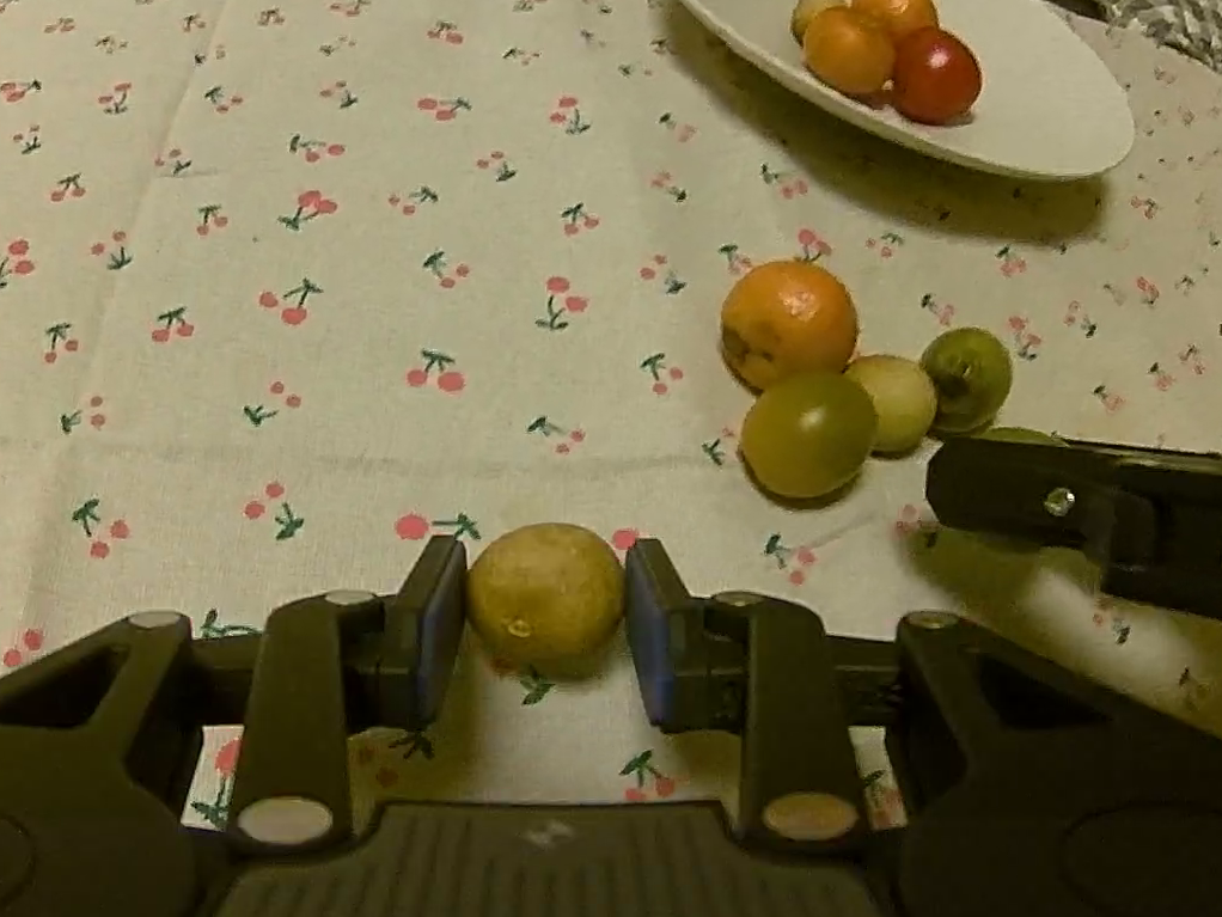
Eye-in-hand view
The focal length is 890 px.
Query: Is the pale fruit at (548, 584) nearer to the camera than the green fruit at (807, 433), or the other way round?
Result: the pale fruit
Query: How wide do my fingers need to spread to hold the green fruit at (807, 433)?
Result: 3.1cm
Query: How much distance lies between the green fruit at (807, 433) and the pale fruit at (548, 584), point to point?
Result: 7.5cm
